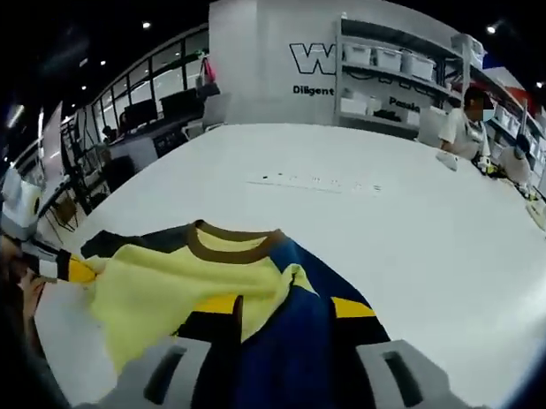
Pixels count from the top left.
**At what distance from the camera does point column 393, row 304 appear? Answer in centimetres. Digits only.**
14.7

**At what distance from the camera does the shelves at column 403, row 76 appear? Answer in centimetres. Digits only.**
116.9

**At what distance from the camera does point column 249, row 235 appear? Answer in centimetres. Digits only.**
24.9

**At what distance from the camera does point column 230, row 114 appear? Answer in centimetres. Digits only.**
190.6

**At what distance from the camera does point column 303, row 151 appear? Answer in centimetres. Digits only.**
51.5

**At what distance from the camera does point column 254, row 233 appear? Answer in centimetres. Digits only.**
25.1

